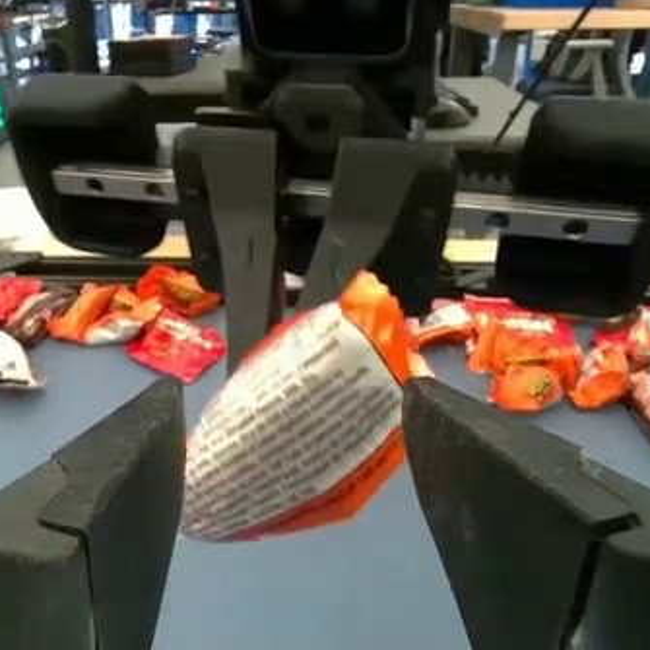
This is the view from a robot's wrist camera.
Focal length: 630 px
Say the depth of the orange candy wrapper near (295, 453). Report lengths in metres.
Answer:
0.117
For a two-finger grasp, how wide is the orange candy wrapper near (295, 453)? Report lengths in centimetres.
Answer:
3.5
